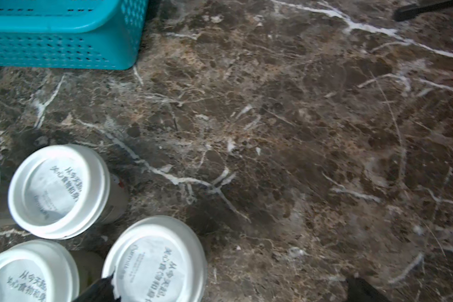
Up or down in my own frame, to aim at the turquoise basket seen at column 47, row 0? up
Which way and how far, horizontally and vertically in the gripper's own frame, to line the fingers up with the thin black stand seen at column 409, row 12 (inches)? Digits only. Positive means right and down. [8, -4]
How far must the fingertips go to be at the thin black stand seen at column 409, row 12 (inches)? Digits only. 14
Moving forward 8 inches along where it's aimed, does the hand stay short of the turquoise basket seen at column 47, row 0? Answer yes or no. Yes
